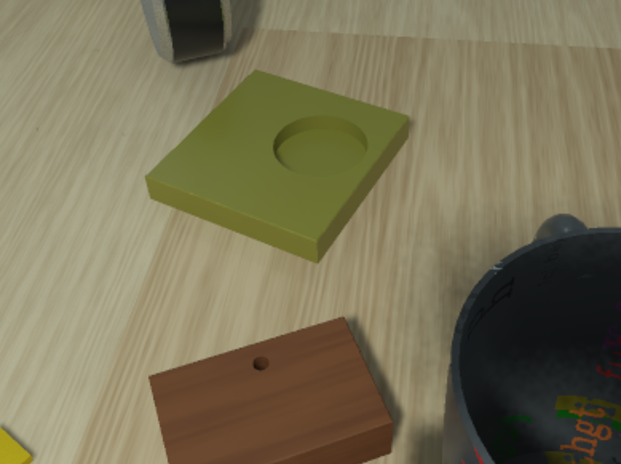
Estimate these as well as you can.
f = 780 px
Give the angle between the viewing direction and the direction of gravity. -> 44 deg.
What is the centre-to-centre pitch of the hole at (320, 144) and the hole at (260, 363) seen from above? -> 11.7 cm.
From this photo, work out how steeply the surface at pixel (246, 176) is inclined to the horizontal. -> 0 deg.
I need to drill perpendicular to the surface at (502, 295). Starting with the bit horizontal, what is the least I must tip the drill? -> 1 deg.
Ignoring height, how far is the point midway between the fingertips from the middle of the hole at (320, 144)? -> 18.6 cm.
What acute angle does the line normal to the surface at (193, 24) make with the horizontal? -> 8 deg.
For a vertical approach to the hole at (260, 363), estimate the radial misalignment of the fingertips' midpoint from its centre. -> 7.9 cm.
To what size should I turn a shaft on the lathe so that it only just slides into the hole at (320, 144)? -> 4.1 cm.
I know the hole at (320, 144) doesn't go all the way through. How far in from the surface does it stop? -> 0.8 cm.
